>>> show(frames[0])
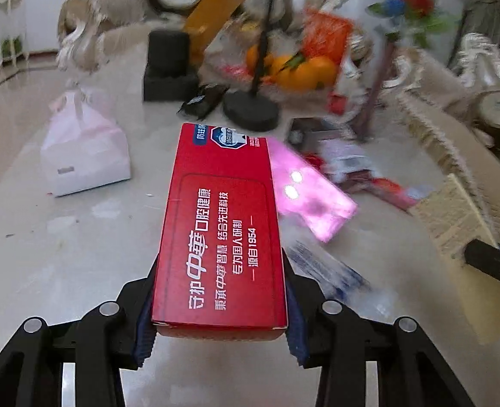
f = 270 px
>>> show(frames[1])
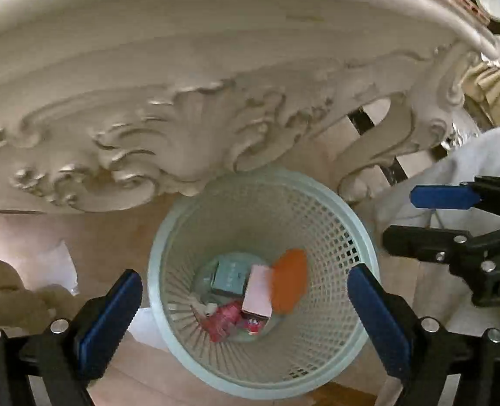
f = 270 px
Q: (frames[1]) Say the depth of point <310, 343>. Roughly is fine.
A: 287 mm
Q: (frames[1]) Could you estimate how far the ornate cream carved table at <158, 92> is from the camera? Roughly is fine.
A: 113 mm
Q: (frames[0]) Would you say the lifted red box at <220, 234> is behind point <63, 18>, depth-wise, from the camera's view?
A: no
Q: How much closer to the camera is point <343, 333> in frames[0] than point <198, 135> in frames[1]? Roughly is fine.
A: 92 mm
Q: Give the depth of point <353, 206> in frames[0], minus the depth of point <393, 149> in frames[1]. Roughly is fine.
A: -163 mm
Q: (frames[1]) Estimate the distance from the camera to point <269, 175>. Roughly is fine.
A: 307 mm
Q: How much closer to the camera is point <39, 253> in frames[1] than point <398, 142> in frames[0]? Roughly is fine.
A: 110 mm
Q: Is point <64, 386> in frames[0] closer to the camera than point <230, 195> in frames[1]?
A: yes
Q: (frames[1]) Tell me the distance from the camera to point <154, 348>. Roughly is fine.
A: 397 mm
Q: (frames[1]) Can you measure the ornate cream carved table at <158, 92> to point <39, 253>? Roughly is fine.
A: 487 mm
